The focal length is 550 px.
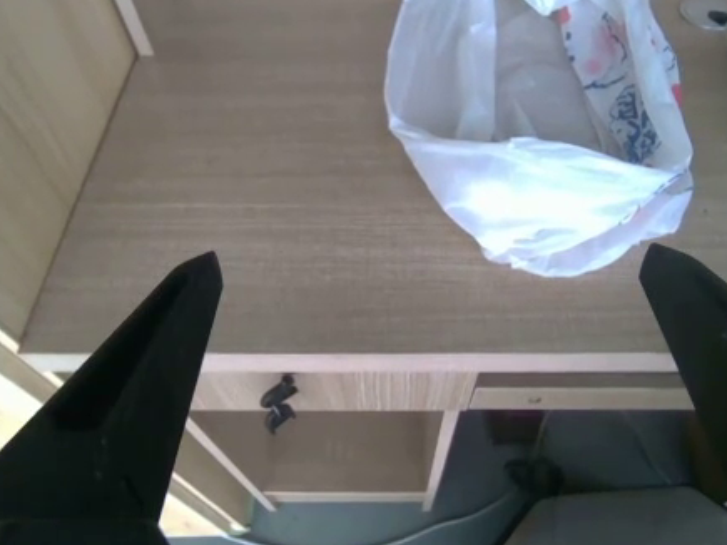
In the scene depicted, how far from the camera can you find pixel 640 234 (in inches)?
14.84

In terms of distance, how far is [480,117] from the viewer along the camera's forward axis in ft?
1.467

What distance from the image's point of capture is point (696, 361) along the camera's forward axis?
10.6 cm

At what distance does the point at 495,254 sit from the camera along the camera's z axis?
0.376 m

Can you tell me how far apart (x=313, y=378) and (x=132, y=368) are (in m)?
0.325

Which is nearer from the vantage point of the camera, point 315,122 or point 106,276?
point 106,276

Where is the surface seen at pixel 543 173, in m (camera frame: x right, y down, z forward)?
(0.113, -0.061, 0.342)

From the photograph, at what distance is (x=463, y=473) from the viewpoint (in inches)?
38.68

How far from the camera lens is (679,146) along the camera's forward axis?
0.379 m

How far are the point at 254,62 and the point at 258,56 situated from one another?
10mm

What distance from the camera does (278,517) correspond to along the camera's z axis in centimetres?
96.1

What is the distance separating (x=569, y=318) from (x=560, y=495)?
0.719 m

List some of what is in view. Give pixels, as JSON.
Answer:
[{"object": "bag", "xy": [545, 131]}]

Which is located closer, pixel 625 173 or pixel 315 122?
pixel 625 173

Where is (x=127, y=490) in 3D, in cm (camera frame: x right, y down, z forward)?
(-3.7, 3.5, 8.7)

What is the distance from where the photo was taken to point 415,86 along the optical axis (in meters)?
0.457

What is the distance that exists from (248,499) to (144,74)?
69.2 centimetres

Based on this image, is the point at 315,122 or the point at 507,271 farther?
the point at 315,122
